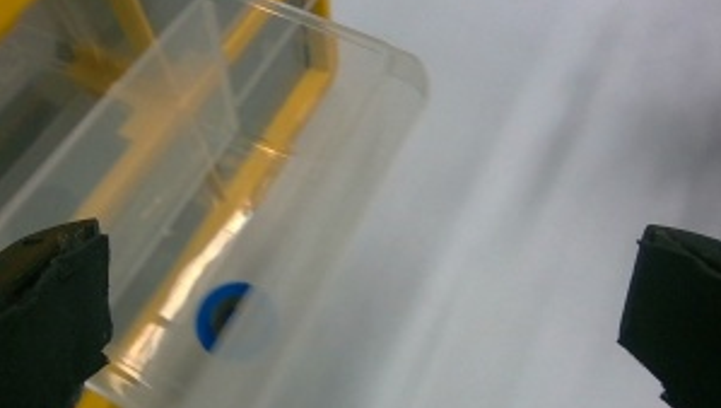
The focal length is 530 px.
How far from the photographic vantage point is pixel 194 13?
16.9 centimetres

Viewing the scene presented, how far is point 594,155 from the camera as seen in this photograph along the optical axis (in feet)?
1.205

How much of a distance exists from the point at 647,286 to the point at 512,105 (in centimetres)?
33.1

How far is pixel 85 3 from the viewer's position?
19.2 centimetres

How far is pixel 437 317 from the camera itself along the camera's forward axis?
312 mm

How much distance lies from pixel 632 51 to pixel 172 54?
364 mm

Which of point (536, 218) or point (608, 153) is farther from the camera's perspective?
point (608, 153)

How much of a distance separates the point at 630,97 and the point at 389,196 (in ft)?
0.624

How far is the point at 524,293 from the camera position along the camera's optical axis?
1.049 feet

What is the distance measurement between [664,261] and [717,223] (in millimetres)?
324

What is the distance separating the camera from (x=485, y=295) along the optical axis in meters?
0.319

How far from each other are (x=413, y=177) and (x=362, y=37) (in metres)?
0.205

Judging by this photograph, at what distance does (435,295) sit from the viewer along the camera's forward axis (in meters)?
0.319

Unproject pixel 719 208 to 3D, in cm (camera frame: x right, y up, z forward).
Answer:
(22.5, -0.3, 34.8)

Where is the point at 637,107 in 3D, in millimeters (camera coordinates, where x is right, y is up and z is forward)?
(194, 67, 387)

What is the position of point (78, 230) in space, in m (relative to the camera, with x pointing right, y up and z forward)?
(-0.046, -0.004, 0.081)

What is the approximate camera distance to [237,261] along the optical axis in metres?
0.317

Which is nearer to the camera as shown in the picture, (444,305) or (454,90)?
(444,305)

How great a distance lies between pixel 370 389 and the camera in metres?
0.292

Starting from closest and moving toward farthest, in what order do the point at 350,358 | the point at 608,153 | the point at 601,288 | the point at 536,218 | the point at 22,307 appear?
the point at 22,307, the point at 350,358, the point at 601,288, the point at 536,218, the point at 608,153

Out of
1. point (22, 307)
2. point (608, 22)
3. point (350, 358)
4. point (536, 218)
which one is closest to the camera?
point (22, 307)

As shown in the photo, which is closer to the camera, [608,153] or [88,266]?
[88,266]

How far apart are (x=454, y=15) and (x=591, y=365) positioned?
28.2 centimetres
